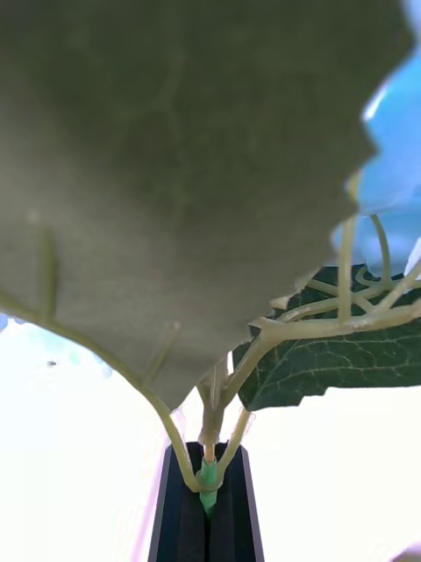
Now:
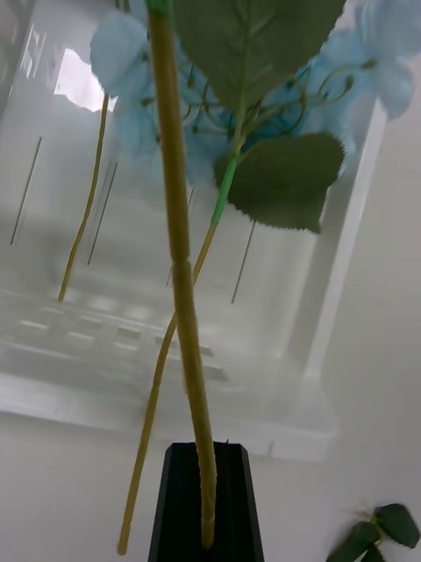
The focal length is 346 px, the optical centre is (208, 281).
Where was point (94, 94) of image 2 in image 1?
out of view
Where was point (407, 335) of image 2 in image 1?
out of view
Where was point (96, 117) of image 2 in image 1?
out of view
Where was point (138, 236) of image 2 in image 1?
out of view
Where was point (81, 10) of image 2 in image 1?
out of view
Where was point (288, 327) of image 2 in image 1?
out of view
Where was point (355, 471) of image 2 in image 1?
out of view
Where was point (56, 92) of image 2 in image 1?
out of view
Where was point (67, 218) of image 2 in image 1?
out of view
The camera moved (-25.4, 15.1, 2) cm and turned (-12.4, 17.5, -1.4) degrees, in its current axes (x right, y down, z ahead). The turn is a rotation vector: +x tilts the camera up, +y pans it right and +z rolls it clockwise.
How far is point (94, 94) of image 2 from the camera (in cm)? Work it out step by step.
In image 1: out of view, so can't triangulate
Depth by eye ≈ 24.6 cm
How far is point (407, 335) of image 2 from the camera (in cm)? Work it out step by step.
In image 1: out of view, so can't triangulate
Depth by eye ≈ 31.2 cm
